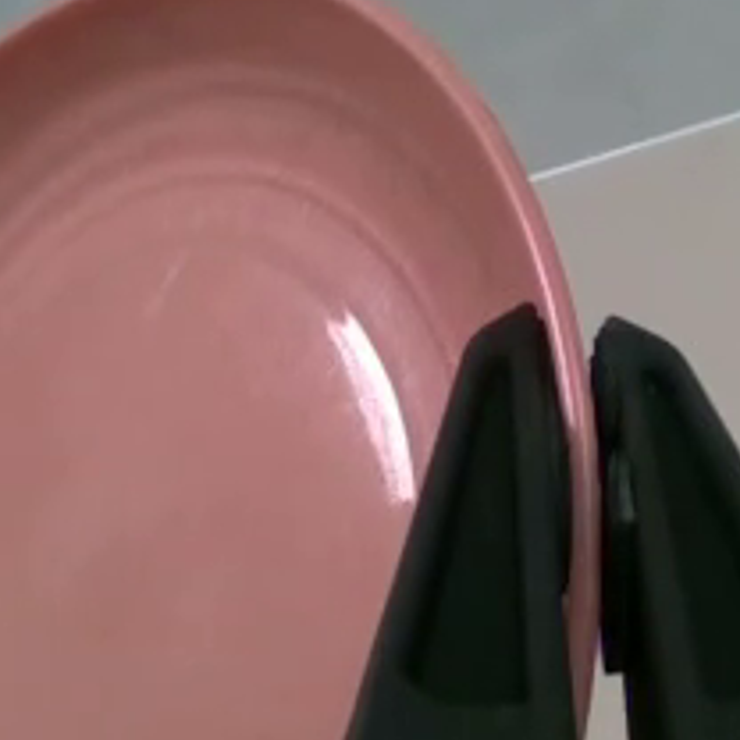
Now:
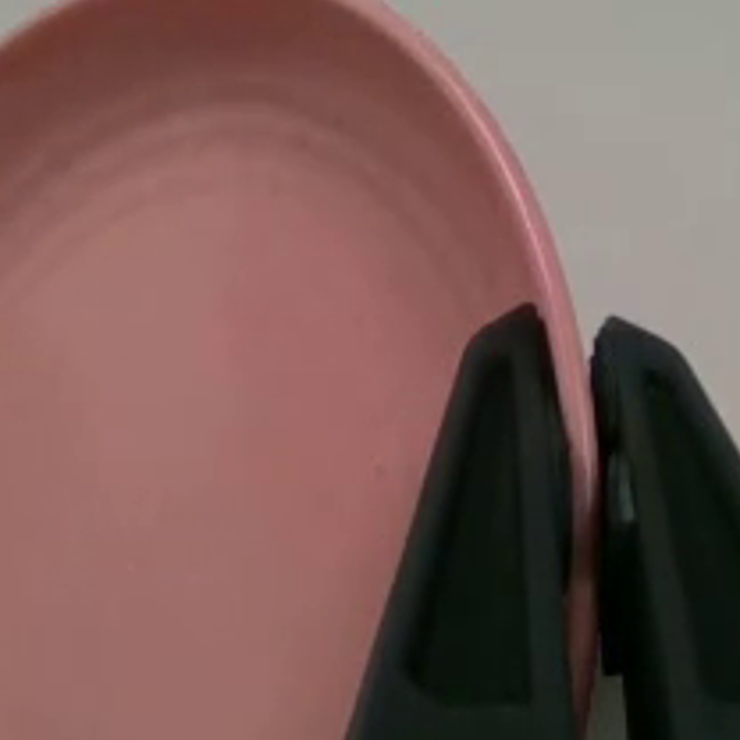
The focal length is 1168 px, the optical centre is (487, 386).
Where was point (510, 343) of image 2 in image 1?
on the gripper
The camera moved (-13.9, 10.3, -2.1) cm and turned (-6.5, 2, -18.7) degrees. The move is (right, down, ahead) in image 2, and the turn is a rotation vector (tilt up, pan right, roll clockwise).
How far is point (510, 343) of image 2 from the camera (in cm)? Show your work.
Same point in image 1: it moves with the camera, so can't triangulate
Depth by eye ≈ 11.1 cm
